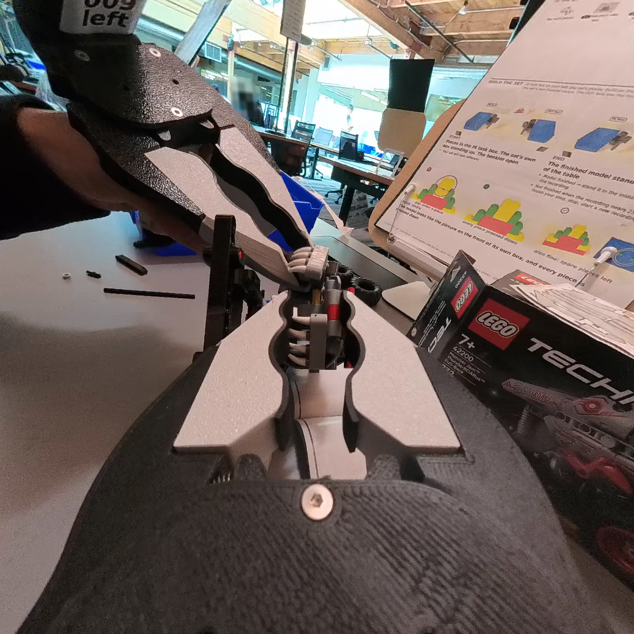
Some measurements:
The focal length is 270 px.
depth check: pixel (608, 383) vs pixel (47, 368), which is farther pixel (47, 368)
Pixel (616, 232) is how far from the camera, in millimetres? approx. 254 millimeters
What's the distance to pixel (616, 244) from the camera position, in millimetres? approx. 252 millimeters
Pixel (372, 402) or pixel (204, 130): which one is nearer the camera? pixel (372, 402)
From the camera, how far is pixel (168, 378), in millimetres? approx. 233 millimeters
How far is pixel (616, 244) from pixel (168, 378), in millimetres? approx. 432 millimeters
